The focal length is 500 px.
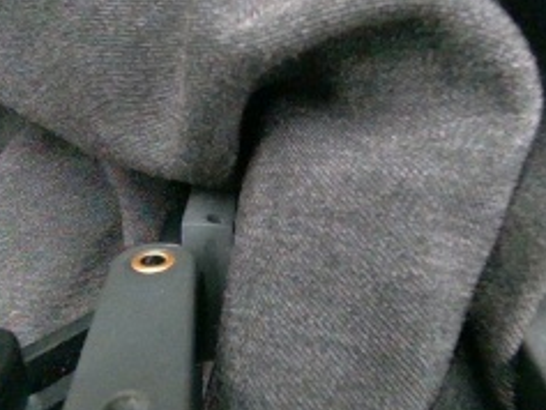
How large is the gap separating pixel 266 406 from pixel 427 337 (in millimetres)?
23

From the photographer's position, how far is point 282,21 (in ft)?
0.207

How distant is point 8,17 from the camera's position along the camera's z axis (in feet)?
0.262

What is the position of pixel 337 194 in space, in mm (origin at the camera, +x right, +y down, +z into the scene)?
(9, -1, 67)

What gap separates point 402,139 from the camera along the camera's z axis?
0.214ft

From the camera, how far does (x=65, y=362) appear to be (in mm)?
73

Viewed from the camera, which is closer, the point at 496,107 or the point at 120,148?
the point at 496,107

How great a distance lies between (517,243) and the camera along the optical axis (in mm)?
65

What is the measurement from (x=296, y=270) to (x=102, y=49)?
0.046m

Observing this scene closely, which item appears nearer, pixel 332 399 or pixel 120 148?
pixel 332 399

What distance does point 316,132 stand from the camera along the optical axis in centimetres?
7.1

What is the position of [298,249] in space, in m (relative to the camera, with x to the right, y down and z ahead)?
(0.003, 0.006, 0.068)

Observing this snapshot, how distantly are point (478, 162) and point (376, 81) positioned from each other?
1.7 cm

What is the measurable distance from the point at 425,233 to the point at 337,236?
1.1 centimetres

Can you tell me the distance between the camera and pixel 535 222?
0.064 m

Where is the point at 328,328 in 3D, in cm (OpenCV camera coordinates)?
(0.7, 1.6, 6.5)

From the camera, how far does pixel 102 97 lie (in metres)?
0.084

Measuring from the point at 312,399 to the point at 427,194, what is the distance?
0.030m

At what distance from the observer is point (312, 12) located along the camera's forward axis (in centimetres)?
6.2

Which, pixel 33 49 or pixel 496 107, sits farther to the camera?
pixel 33 49

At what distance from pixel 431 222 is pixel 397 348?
16mm
